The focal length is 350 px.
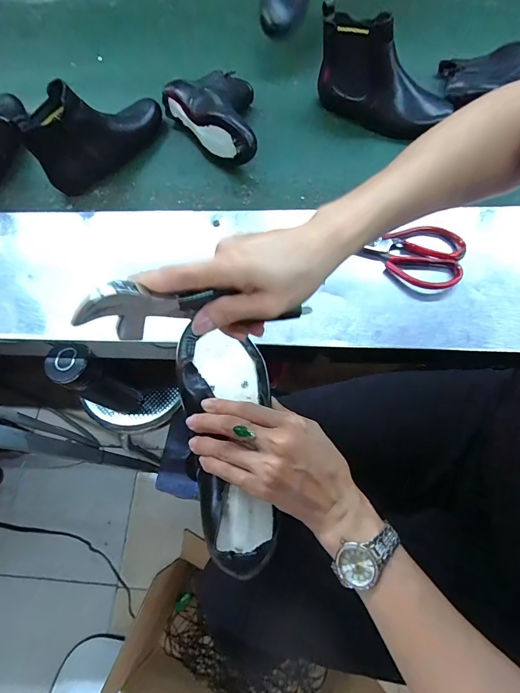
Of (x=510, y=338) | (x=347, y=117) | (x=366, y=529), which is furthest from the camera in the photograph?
(x=347, y=117)

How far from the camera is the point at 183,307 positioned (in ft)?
0.851

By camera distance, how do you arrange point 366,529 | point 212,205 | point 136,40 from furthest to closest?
1. point 136,40
2. point 212,205
3. point 366,529

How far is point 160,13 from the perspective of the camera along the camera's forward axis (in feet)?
2.820

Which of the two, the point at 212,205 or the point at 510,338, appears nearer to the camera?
the point at 510,338

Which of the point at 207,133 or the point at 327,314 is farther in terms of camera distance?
the point at 207,133

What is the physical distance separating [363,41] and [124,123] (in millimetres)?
422

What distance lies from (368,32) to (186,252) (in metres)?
0.451

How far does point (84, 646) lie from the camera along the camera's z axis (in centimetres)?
99.9

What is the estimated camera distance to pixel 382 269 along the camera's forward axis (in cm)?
49.9

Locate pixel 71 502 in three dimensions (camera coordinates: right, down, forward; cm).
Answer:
(-61.0, 50.4, 113.5)

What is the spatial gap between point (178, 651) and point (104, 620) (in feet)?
0.779

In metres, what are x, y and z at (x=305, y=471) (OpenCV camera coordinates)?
(0.034, 0.093, 0.262)

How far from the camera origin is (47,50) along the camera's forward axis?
827 millimetres

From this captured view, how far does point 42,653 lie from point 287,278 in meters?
1.378

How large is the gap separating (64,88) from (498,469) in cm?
80.3

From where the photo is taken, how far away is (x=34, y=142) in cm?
54.2

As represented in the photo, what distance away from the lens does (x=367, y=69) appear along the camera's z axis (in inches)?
23.60

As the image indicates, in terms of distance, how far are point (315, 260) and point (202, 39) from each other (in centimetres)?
83.6

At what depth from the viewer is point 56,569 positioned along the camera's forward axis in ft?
3.566

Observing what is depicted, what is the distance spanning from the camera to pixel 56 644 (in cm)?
102.1

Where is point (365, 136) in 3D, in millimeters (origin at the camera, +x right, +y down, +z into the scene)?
(195, -389, 657)

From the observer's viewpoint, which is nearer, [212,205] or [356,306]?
[356,306]
